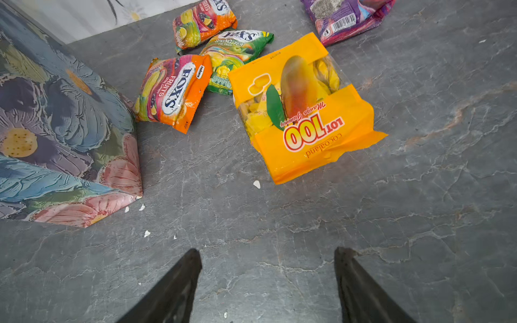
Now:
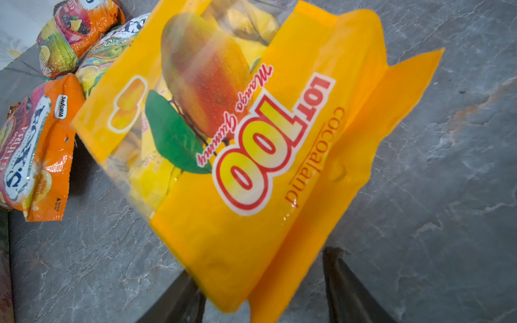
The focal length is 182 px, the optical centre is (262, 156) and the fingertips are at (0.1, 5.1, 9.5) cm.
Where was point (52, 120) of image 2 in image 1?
[194, 78]
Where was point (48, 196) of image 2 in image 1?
[183, 118]
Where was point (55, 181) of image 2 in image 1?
[187, 112]
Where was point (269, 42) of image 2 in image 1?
[330, 93]
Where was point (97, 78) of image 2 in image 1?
[223, 62]
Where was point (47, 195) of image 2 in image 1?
[183, 118]
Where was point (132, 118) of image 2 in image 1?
[258, 91]
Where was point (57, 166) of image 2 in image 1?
[191, 104]
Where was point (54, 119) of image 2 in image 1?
[195, 78]
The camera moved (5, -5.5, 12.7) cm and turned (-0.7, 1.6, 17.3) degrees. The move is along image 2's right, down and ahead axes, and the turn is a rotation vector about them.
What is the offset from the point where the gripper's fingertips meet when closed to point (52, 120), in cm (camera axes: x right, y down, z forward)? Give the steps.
In image 1: (194, 78)
Lens distortion: small
With the camera's turn undone = (194, 78) rotated by (0.7, -1.6, -17.3) degrees = (167, 99)
Shift in x = 167 − 52 = 115 px
Pixels from centre = 167 − 262 = -95 px
Depth = (focal length × move right − pixels from centre × move ahead) ÷ shift = (182 × 5 − (-95) × 12.7) ÷ 115 = (910 − (-1206.5)) ÷ 115 = 2116.5 ÷ 115 = 18.4 cm
Right of the camera ≈ -21.3 cm
Down from the camera ≈ -3.4 cm
From the fingertips = (right, down, depth) − fingertips = (-21.3, -3.4, 18.4) − (0.1, 5.1, 9.5) = (-21.4, -8.5, 8.9) cm
Between the fingers? no
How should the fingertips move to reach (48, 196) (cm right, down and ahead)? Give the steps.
In image 1: (183, 118)
Lens distortion: small
With the camera's turn undone = (183, 118) rotated by (0.7, -1.6, -17.3) degrees = (169, 142)
Shift in x = 169 − 48 = 121 px
Pixels from centre = 169 − 262 = -93 px
Depth = (focal length × move right − pixels from centre × move ahead) ÷ shift = (182 × 5 − (-93) × 12.7) ÷ 121 = (910 − (-1181.1)) ÷ 121 = 2091.1 ÷ 121 = 17.3 cm
Right of the camera ≈ -20.4 cm
Down from the camera ≈ 3.6 cm
From the fingertips = (right, down, depth) − fingertips = (-20.4, 3.6, 17.3) − (0.1, 5.1, 9.5) = (-20.5, -1.5, 7.8) cm
Between the fingers? no
